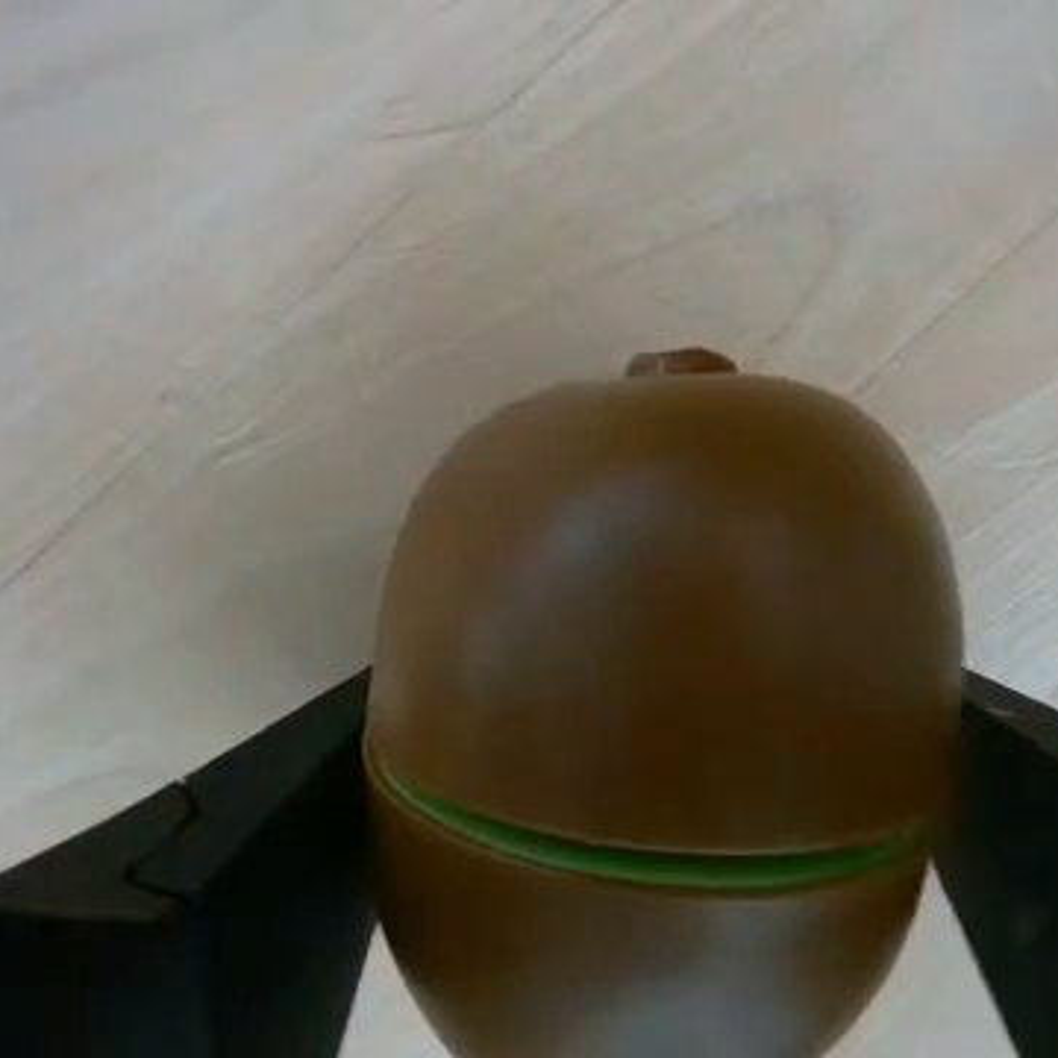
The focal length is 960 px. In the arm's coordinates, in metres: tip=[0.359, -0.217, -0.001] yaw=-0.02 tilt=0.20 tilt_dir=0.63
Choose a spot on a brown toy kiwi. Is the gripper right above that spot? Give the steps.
Brown toy kiwi: at (665, 700)
Spot straight below the gripper: (634, 704)
Gap right in the image ≈ -0.008 m (measured parallel to the ground, though from here the point appears right of the landing spot)
Gap up in the image ≈ 0.018 m
Image right, in the arm's axes = (cos(yaw), sin(yaw)) = (cos(-0.02), sin(-0.02)) = (1.000, -0.020)
Image up, in the arm's axes = (-sin(yaw), cos(yaw)) = (0.020, 1.000)
Move = gap right * image right + gap up * image up = -0.008 * (1.000, -0.020) + 0.018 * (0.020, 1.000) = (-0.008, 0.018) m
Goal = tip + move = (0.359, -0.217) + (-0.008, 0.018) = (0.351, -0.199) m
Distance to move = sqrt((-0.008)^2 + 0.018^2) = 0.01970 m
Lined up (within 0.02 m)? 0.01970 < 0.02, so yes
